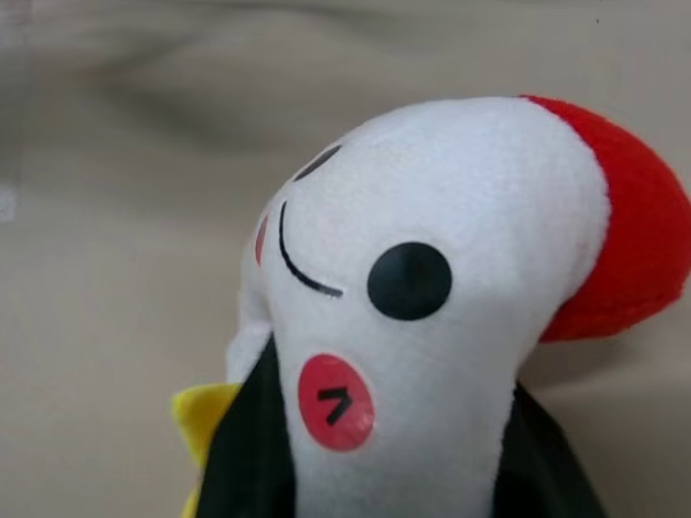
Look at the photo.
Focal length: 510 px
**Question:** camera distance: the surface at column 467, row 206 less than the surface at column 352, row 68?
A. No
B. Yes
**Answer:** B

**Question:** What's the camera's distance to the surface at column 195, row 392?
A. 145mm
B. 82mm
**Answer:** B

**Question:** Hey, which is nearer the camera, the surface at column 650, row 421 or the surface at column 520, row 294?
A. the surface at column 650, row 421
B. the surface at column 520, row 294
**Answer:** B

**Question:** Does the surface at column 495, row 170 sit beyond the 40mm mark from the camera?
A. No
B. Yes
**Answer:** B

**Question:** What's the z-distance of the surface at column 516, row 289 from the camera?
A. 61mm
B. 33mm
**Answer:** A

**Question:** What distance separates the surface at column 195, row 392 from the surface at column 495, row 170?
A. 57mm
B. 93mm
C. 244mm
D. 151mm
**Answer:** A

